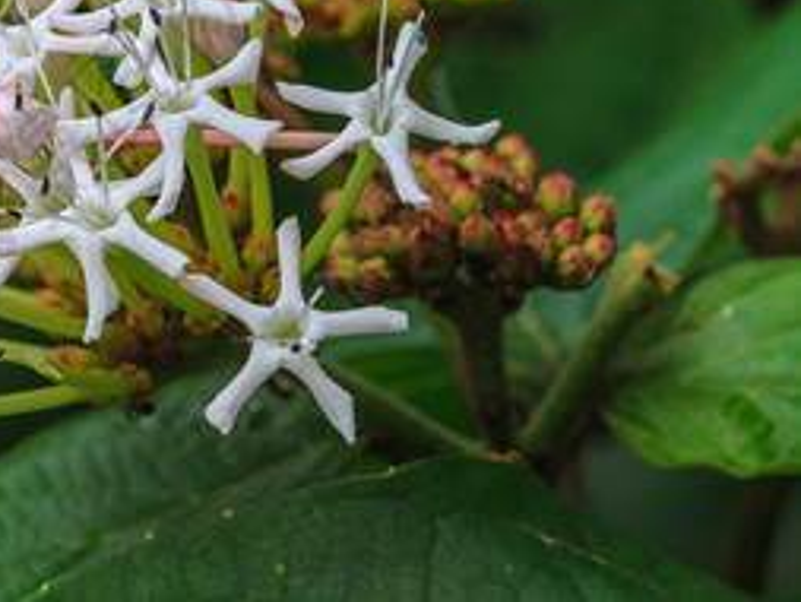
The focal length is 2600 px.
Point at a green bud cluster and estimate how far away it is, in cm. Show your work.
Pixel: (473, 229)
Edge pixels: (334, 245), (612, 217)
Apparent size = sqrt((612 - 334)^2 + (245 - 217)^2) = 279 px
True size: about 2.0 cm
Depth = focal length * true size / apparent size = 2600 * 2.0 / 279 = 18.6 cm
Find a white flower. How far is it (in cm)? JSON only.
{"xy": [83, 229], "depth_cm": 17.5}
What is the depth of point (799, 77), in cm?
24.4
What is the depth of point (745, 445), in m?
0.189
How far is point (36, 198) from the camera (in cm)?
17.8
